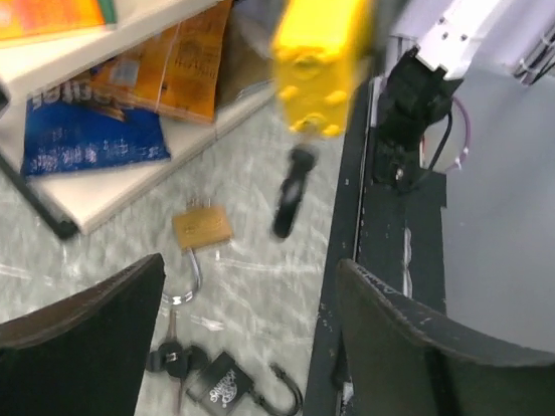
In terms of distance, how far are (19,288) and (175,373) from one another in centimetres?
20.6

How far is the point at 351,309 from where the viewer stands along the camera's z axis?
0.120 m

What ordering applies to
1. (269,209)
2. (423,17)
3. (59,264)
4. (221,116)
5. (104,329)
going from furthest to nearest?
(423,17) > (221,116) > (269,209) > (59,264) > (104,329)

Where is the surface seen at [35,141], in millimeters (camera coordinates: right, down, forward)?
(-299, -83, 476)

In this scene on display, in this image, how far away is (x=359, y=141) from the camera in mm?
635

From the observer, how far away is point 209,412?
14.54 inches

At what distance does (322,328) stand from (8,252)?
14.99 inches

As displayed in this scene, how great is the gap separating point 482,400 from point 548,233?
640 millimetres

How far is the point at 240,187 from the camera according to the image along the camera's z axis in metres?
0.548

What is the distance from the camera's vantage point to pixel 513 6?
28.39 inches

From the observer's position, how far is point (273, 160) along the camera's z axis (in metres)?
0.583

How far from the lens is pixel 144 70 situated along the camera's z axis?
0.534 metres

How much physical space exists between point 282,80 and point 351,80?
23mm

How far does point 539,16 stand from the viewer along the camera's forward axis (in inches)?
28.44

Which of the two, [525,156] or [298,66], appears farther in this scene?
[525,156]

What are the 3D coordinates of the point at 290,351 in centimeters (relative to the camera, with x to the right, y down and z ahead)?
(1.4, 16.0, 43.4)

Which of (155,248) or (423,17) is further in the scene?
(423,17)

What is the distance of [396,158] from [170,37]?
1.265 feet

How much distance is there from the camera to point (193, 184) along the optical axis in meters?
0.540

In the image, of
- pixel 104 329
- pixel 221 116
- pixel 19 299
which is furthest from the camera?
pixel 221 116

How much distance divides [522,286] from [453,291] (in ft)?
0.328

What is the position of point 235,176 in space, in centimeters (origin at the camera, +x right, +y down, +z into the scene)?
(-5.9, -4.4, 55.7)
